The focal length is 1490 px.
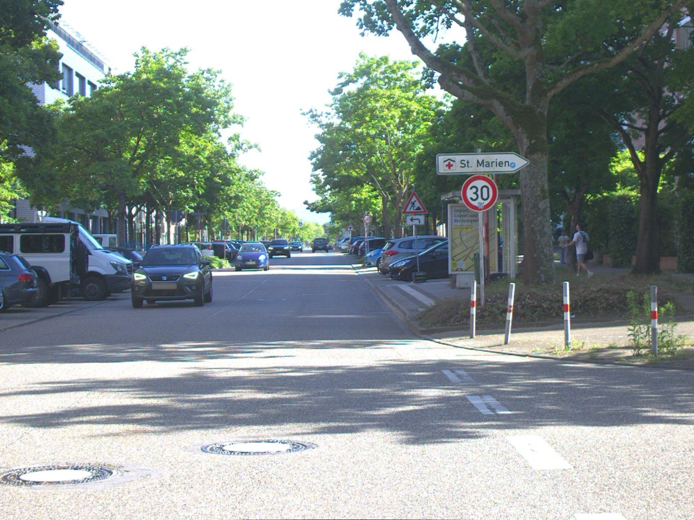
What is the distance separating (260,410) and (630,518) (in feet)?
18.5

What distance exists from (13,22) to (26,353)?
952 centimetres

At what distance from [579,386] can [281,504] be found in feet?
23.6

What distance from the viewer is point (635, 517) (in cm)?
782

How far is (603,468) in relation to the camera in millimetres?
9526

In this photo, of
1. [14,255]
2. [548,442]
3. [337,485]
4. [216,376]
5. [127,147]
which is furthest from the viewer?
[127,147]

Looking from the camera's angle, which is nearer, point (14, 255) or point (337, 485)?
point (337, 485)

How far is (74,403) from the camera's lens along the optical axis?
13.7 m

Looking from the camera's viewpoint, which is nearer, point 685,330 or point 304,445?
point 304,445

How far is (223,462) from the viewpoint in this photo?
32.3ft

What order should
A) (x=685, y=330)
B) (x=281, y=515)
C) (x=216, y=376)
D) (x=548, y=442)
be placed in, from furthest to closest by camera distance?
(x=685, y=330), (x=216, y=376), (x=548, y=442), (x=281, y=515)

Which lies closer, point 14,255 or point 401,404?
point 401,404

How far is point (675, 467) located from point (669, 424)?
217 cm

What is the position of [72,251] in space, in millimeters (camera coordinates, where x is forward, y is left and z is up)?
(36397, 6722, 221)

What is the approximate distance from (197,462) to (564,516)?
294 centimetres

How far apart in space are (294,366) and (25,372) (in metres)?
3.16

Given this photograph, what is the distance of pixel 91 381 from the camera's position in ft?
52.2

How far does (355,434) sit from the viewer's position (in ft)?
36.7

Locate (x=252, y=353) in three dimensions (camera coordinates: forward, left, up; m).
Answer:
(19.98, 1.27, -1.26)

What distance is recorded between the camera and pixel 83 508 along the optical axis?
8.22 metres

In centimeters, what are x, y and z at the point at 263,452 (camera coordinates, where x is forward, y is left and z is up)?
(1041, 59, -134)

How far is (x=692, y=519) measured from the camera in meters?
7.71

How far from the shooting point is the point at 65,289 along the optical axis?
37114 millimetres
